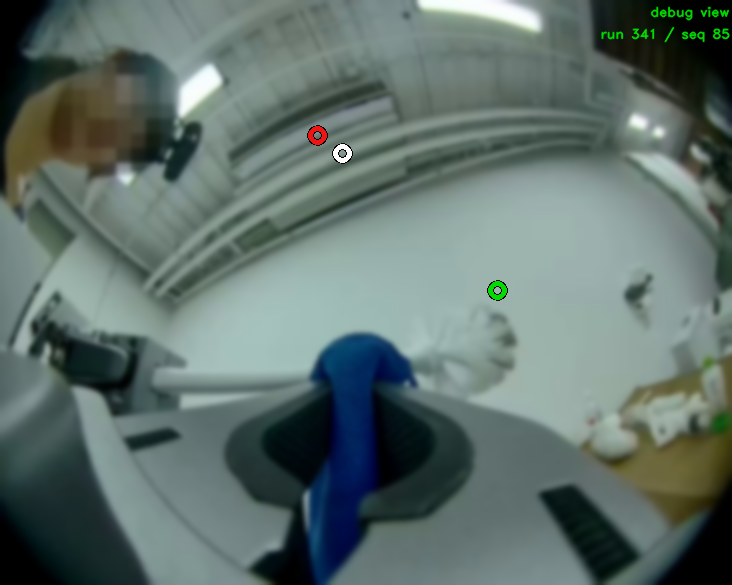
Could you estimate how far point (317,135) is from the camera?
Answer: 106.3 cm
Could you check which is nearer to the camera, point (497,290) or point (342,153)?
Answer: point (497,290)
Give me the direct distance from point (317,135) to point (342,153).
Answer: 25.6 cm
